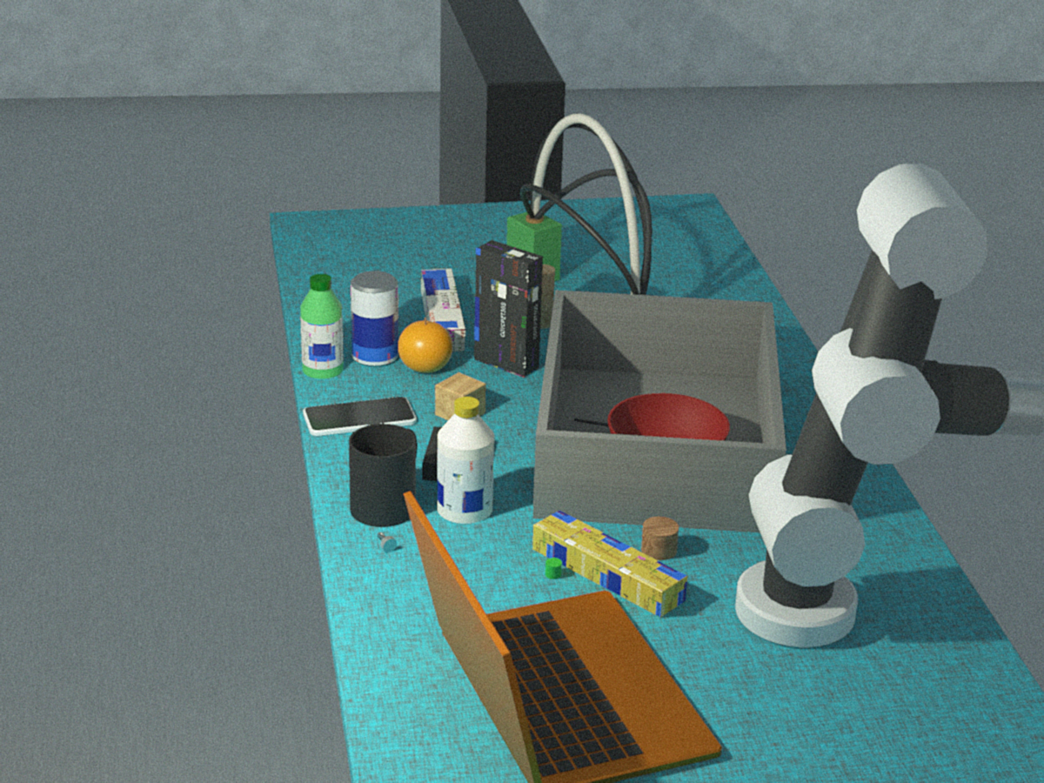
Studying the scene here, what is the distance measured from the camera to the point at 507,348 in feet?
8.785

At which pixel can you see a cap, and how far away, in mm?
(553, 568), 2242 mm

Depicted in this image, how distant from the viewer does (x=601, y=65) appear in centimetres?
586.9

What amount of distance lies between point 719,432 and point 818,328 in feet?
6.817

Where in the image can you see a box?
(443, 304)

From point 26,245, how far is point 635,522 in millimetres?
2847

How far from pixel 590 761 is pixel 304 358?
35.78 inches

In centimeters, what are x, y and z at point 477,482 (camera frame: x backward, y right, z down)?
(-232.6, -5.4, 11.0)

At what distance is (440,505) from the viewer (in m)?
2.359

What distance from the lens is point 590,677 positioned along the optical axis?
206.7 cm

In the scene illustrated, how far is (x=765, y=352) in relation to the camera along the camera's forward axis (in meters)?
2.559

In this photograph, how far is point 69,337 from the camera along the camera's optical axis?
14.316 feet

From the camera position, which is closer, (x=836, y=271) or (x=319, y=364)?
(x=319, y=364)

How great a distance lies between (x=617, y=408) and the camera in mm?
2503

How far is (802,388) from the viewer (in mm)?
2677

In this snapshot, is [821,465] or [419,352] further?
[419,352]

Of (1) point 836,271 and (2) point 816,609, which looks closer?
(2) point 816,609

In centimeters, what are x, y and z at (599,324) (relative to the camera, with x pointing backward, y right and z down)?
(-266.4, 10.8, -9.3)

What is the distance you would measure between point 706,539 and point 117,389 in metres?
2.142
